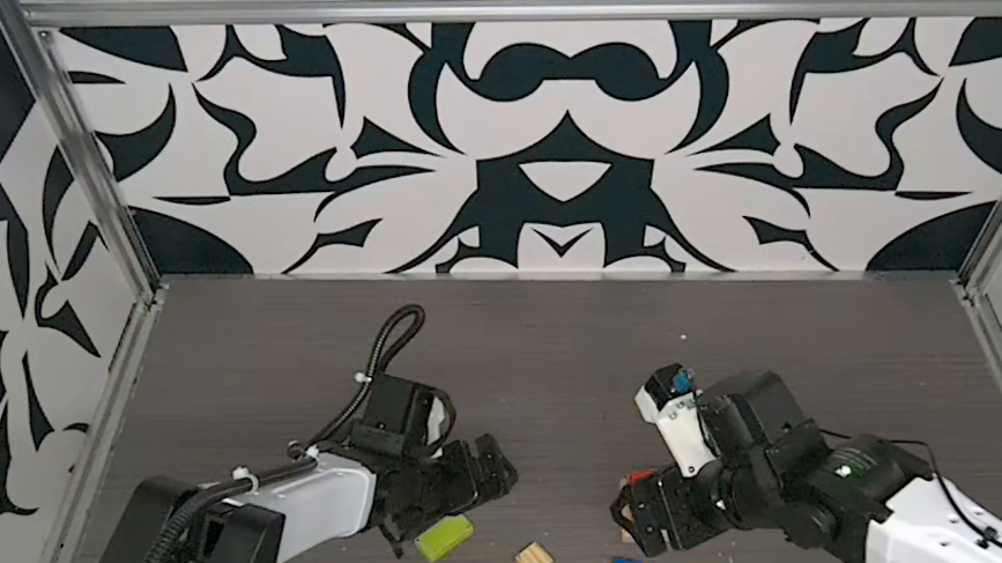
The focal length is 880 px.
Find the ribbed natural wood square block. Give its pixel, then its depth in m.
(533, 558), 0.949 m
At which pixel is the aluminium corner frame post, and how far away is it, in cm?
(117, 206), 116.7 cm
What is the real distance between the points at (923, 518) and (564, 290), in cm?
76.4
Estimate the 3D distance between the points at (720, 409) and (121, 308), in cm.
96.6
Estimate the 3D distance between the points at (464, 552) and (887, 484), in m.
0.512
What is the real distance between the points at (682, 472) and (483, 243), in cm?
60.7
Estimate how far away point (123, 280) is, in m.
1.248
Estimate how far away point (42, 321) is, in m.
1.033
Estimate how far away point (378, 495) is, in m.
0.714
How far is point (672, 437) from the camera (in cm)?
74.3
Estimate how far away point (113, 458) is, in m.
1.103
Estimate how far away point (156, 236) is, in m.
1.222
